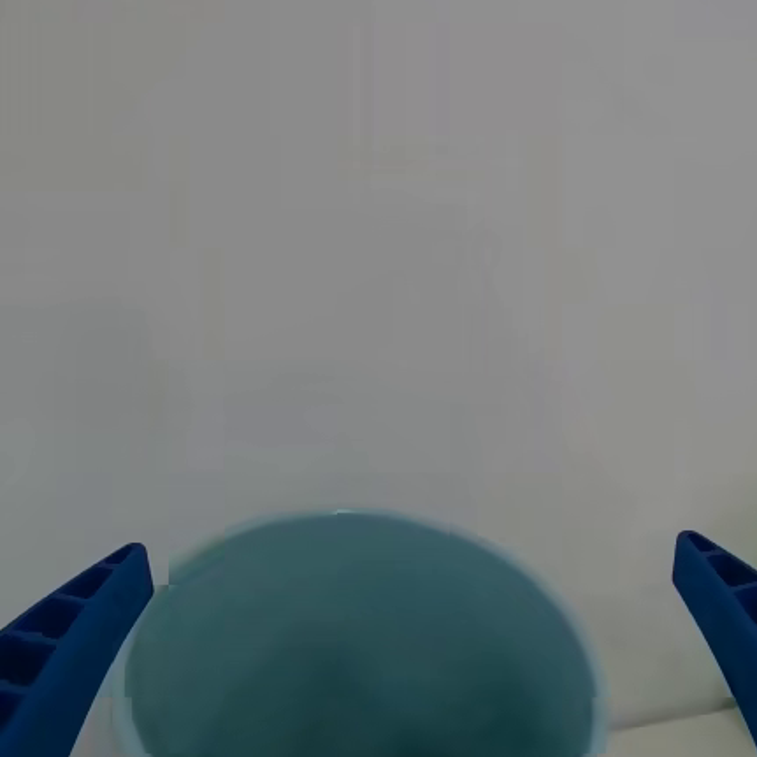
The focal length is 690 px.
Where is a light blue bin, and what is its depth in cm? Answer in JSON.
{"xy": [324, 717], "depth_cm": 33.8}
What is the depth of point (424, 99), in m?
0.291
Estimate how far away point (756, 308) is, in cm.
38.6
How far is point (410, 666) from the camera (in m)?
0.324
